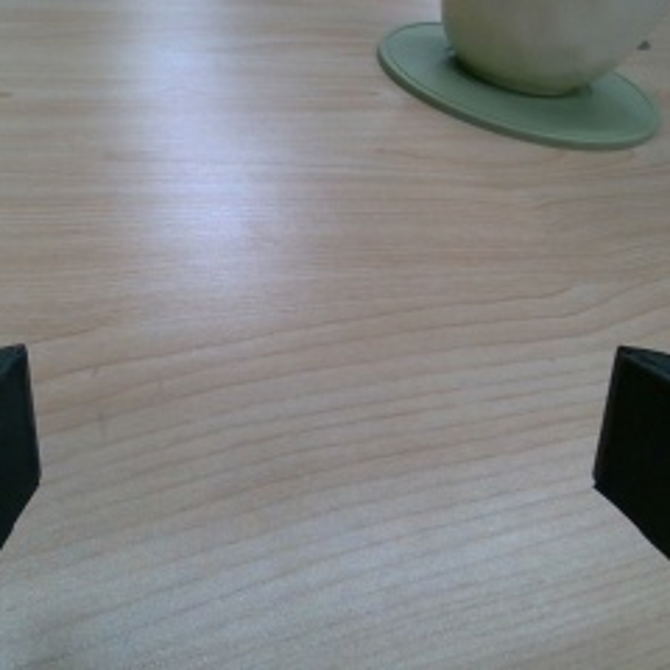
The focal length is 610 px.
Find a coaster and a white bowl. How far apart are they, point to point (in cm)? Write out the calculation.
Coaster: at (604, 118), depth: about 31.6 cm
White bowl: at (534, 46), depth: about 29.3 cm
Gap in the image plane: about 5.4 cm
Depth gap = 31.6 - 29.3 = 2.3 cm
Straight-line distance = sqrt(gap in the image plane^2 + depth gap^2) = sqrt(5.4^2 + 2.3^2) = 5.9 cm
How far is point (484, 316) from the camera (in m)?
0.195
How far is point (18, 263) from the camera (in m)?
0.183
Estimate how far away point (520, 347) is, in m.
0.188
